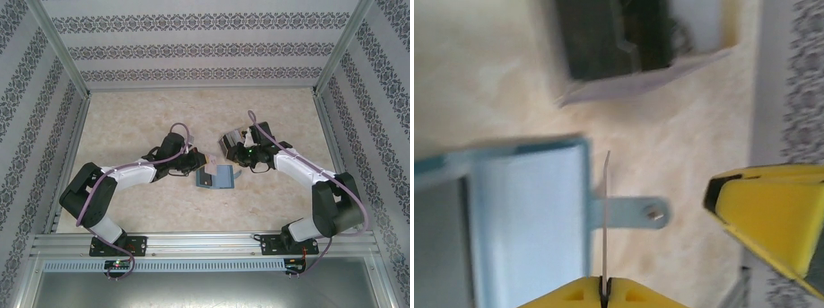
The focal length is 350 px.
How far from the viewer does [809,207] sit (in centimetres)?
12.8

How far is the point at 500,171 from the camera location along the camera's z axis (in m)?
0.171

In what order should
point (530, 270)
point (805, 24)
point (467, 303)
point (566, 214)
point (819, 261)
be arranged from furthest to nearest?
point (805, 24), point (566, 214), point (530, 270), point (467, 303), point (819, 261)

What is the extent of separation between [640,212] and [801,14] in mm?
520

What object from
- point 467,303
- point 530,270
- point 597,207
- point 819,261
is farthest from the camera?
point 597,207

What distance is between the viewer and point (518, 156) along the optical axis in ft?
0.588

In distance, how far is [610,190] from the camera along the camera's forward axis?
25.6 centimetres

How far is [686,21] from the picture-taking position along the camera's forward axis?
0.207 m

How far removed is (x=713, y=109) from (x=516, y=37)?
0.964ft

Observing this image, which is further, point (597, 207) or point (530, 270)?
point (597, 207)

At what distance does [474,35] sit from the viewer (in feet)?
0.508

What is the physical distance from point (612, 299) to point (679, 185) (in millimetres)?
290

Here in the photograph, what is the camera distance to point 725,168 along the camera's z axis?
0.483m

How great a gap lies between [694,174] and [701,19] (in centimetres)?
21.5

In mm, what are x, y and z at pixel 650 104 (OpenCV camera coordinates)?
(25, -40, 293)

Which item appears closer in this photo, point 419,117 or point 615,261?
point 419,117

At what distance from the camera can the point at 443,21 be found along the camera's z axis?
0.143 meters

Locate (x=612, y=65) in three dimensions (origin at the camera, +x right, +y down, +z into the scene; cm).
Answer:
(-0.3, -4.7, 18.8)

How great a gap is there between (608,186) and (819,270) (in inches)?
5.90

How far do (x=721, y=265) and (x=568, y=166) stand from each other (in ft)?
1.265

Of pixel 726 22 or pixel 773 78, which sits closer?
pixel 726 22

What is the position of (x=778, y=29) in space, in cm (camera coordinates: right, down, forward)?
(26.4, -20.5, 60.2)

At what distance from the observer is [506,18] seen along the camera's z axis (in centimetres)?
16.9
